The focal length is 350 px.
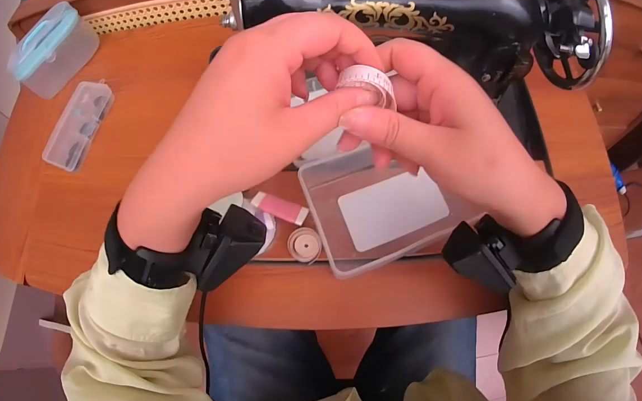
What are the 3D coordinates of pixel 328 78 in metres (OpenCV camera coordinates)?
(0.005, -0.073, 0.198)

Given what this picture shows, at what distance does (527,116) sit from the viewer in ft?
1.298

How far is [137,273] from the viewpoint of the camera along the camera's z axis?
176 millimetres

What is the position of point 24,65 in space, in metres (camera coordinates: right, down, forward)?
(-0.444, -0.185, 0.341)

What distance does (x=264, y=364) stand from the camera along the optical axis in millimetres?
463

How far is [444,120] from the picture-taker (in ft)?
0.576

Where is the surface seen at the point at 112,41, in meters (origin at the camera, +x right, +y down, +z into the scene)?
(-0.335, -0.246, 0.434)

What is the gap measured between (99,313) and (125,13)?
1.515 feet

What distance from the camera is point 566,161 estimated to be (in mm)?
357

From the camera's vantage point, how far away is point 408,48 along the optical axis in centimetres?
17.9

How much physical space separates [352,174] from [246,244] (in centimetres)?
18.0

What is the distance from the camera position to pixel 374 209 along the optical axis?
1.146 feet

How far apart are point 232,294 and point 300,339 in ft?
0.818

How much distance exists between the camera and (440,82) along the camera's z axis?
0.170 m

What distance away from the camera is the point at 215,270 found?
0.725 feet

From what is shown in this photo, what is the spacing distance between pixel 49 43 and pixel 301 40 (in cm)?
45.7
